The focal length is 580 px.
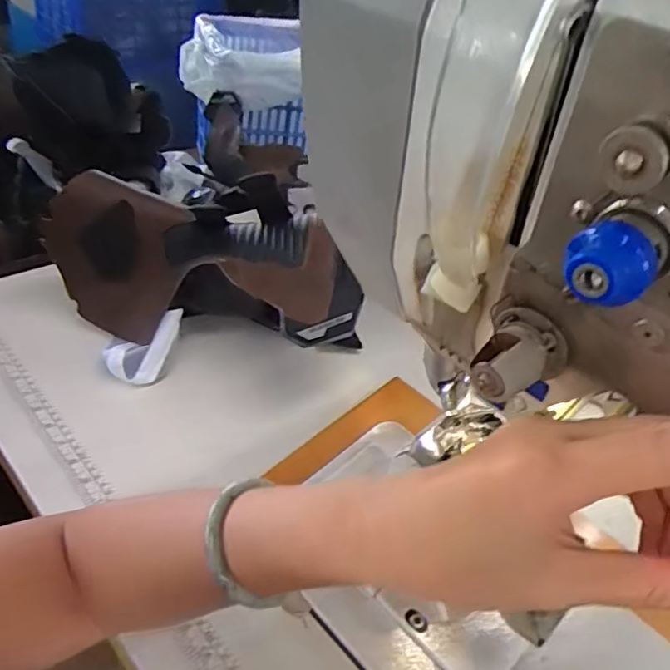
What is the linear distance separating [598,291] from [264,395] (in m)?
0.500

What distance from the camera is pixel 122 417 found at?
23.22 inches

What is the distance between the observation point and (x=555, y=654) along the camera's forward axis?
16.62 inches

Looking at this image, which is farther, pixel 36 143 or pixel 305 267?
pixel 36 143

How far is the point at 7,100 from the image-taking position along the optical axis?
0.932m

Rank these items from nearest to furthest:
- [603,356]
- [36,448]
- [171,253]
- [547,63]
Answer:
[547,63] → [603,356] → [36,448] → [171,253]

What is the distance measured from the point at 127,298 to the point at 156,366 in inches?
3.27

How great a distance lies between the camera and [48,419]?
550 mm

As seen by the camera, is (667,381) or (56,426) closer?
(667,381)

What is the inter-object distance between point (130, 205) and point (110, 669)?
0.782 meters

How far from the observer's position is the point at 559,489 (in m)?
0.172

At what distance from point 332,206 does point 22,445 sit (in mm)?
409

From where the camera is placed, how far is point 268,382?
0.632m

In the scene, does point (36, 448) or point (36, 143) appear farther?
point (36, 143)

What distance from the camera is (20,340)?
617 mm

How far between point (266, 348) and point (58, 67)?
0.603 metres

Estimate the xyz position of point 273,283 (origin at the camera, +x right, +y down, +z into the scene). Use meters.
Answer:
(-0.062, -0.052, 0.588)

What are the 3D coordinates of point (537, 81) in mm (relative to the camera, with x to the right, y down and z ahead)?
(61, -76, 174)

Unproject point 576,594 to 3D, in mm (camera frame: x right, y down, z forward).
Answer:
(76, 82, 182)

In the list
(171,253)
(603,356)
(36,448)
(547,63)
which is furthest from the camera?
(171,253)

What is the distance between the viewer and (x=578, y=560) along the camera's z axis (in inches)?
7.22

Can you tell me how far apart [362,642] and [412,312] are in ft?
0.908

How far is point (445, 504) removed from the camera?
0.641 feet
